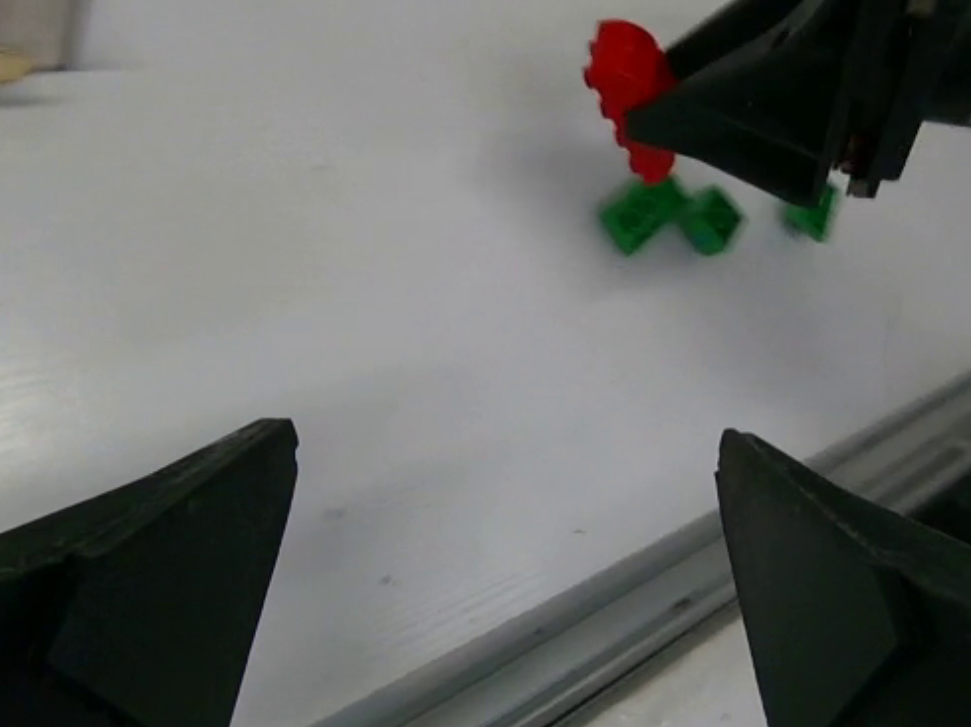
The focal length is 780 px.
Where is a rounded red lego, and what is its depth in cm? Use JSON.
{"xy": [627, 70], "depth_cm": 29.1}
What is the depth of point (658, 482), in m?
0.458
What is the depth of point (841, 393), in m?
0.570
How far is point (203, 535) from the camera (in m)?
0.110
